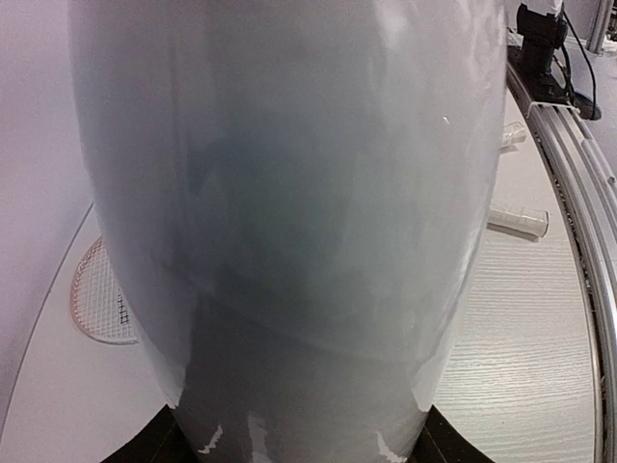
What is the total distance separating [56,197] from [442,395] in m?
0.599

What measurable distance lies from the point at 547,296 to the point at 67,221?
2.260 ft

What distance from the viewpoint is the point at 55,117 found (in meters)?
0.422

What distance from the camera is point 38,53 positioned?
359 mm

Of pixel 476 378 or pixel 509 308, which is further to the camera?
pixel 509 308

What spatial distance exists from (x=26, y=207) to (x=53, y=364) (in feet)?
0.782

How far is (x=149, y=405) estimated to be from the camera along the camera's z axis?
0.929 feet

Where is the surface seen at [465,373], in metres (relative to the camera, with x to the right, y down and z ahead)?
(0.149, 0.132, 0.248)

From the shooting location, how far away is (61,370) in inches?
12.61

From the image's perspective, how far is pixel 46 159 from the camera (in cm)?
41.7

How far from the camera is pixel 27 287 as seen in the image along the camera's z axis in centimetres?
38.5

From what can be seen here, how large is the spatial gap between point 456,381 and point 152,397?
0.299 m

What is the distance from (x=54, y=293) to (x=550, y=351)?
63.4 cm

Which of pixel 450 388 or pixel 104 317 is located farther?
pixel 104 317

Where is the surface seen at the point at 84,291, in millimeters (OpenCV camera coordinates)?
(-299, 92, 385)

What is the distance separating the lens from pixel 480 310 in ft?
0.913

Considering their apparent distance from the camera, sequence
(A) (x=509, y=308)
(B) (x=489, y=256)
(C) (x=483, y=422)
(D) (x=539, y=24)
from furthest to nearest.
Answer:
1. (D) (x=539, y=24)
2. (B) (x=489, y=256)
3. (A) (x=509, y=308)
4. (C) (x=483, y=422)

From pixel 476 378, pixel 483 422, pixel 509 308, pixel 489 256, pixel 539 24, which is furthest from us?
pixel 539 24

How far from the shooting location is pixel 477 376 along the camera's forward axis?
0.799ft

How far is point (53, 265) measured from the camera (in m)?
0.440

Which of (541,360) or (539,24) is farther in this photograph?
(539,24)

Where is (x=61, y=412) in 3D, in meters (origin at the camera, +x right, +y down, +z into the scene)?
(-0.295, 0.231, 0.286)

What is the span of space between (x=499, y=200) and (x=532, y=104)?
228mm
